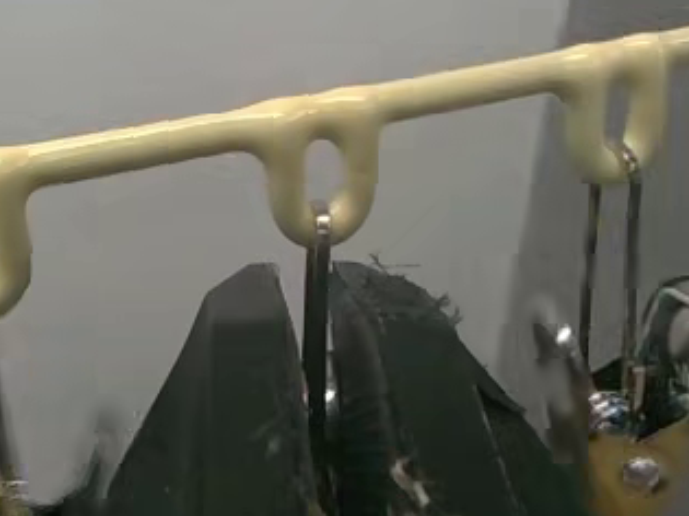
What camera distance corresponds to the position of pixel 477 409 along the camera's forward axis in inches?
2.88

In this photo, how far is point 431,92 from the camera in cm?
11.2

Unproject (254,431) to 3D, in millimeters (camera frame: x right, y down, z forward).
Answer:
(-7, 14, 70)

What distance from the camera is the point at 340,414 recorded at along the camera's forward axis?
8.3 centimetres

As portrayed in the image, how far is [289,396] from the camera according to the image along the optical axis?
0.244 ft

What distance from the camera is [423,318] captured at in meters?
0.084

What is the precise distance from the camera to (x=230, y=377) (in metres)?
0.076

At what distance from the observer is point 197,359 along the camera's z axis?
0.257 ft

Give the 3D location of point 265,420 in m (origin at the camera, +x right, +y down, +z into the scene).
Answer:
(-0.007, 0.013, 0.071)

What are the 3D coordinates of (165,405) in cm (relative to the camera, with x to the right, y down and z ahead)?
(-1.6, 1.3, 7.5)

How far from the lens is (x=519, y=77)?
0.381 ft

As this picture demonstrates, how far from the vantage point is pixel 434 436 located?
0.070 metres
